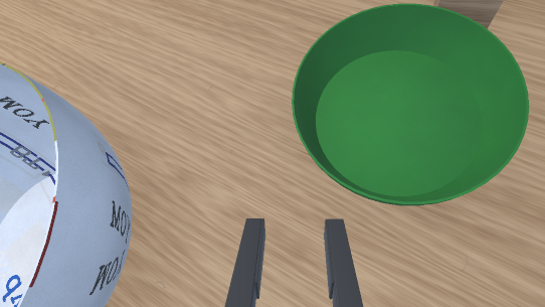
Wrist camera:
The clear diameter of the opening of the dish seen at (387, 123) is 11.4 centimeters.
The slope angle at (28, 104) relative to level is 73 deg.
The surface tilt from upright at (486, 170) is 12 deg.
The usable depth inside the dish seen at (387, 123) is 3.2 centimeters.
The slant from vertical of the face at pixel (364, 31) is 14 deg.
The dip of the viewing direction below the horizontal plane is 67 deg.
